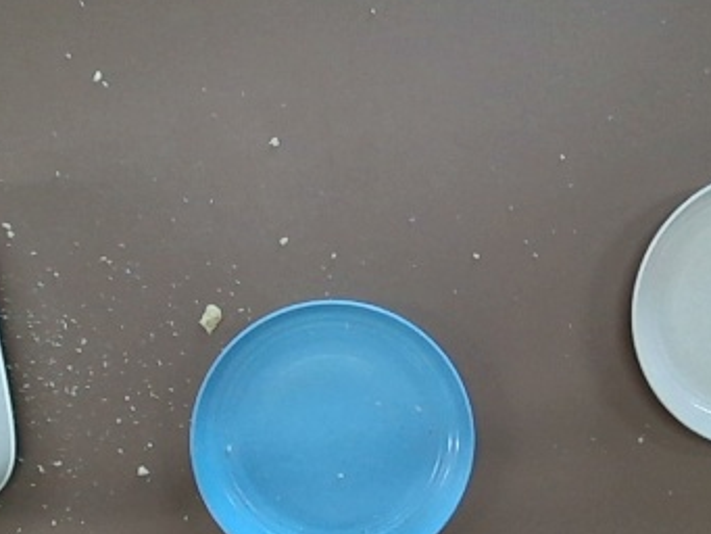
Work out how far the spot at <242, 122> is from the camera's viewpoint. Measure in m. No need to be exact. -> 0.57 m
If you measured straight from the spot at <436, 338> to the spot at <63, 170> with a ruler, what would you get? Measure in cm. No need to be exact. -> 29 cm
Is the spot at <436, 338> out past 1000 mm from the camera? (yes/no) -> no
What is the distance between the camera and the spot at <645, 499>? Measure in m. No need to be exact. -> 0.58 m
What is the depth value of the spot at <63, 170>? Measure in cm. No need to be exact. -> 57 cm
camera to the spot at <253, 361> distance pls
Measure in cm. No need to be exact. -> 56 cm
